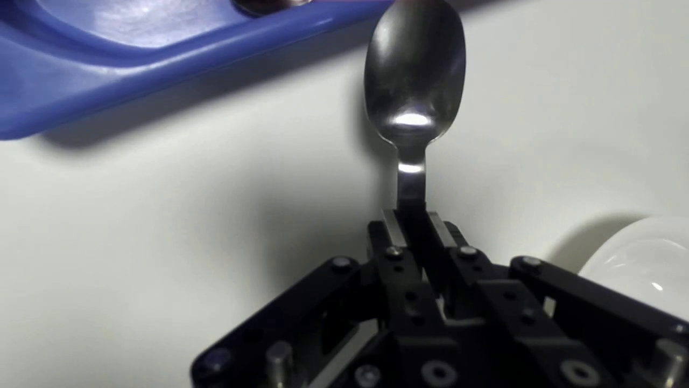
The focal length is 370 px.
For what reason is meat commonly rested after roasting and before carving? Resting allows the meat to retain more of its juices when it is carved.
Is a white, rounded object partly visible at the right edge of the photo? Yes, it is.
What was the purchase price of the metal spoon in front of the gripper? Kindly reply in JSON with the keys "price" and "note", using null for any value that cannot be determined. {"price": null, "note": "The price cannot be determined from the photo."}
What depth would a depth sensor at the camera report for the spot at (415, 76)? Tell me briefly. 0.155 m, roughly.
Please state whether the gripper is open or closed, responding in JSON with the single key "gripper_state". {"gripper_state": "closed"}
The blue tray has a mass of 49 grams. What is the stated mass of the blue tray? The stated mass of the blue tray is 49 grams.
